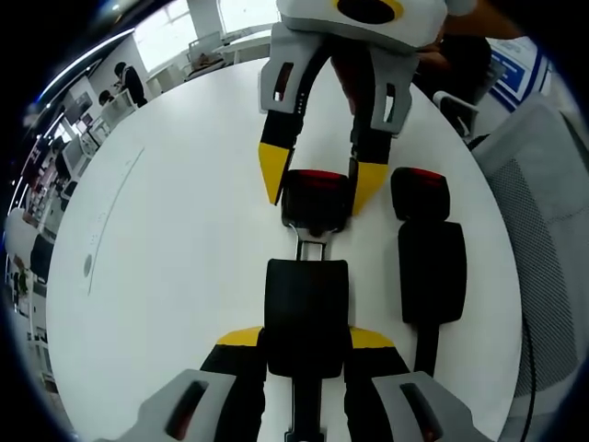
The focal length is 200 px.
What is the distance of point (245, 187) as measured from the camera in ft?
0.59

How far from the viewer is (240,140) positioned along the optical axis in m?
0.21

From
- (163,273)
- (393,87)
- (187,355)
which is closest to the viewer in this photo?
(393,87)

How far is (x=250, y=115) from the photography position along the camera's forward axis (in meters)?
0.24

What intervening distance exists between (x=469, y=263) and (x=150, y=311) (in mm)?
305

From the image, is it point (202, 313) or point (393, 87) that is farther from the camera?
point (202, 313)

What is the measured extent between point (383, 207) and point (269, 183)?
0.10 m

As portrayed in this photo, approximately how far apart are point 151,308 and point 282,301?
143 millimetres

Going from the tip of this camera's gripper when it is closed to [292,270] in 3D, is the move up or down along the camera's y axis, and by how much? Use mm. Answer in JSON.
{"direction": "up", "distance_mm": 39}

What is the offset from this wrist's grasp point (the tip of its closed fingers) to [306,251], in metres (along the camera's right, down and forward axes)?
(-0.001, -0.046, 0.032)

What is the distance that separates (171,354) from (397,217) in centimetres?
23.3

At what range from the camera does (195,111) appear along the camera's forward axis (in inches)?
11.00

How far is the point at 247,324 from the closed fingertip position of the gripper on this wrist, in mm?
48

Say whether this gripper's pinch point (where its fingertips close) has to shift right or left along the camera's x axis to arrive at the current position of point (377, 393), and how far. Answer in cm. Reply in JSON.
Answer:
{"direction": "right", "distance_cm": 2.1}

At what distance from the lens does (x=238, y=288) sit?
14.1cm

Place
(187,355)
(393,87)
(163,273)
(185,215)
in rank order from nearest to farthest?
(393,87) → (187,355) → (163,273) → (185,215)

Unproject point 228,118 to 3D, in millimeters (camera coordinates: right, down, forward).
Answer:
(-116, -182, 245)

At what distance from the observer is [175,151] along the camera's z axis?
0.745 feet

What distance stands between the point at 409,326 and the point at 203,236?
0.19 metres

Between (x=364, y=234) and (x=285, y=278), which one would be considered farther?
(x=364, y=234)

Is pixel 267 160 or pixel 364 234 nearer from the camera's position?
pixel 267 160

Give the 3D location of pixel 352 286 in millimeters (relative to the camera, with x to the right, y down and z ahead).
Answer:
(35, 37, 135)

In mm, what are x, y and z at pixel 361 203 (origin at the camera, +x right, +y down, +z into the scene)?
(43, -25, 143)

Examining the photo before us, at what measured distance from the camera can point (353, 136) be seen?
0.12m

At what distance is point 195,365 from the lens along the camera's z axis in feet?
0.38

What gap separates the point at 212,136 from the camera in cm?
22.8

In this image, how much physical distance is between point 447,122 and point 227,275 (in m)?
0.38
